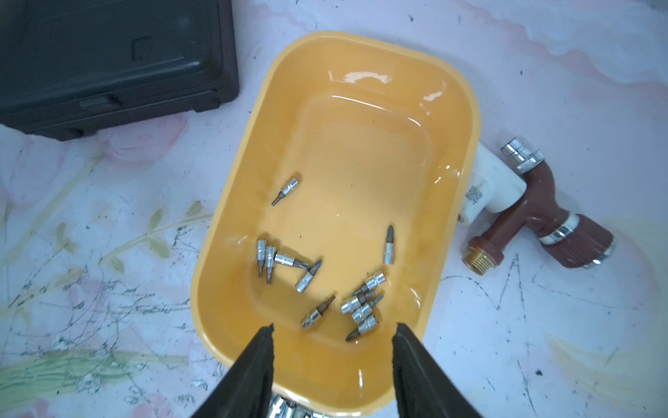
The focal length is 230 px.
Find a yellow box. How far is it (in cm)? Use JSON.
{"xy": [365, 121], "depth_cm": 23.5}
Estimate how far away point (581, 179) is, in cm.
21.4
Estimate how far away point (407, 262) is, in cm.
20.9
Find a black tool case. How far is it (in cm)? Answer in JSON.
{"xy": [103, 63], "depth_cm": 20.0}
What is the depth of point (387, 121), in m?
0.231
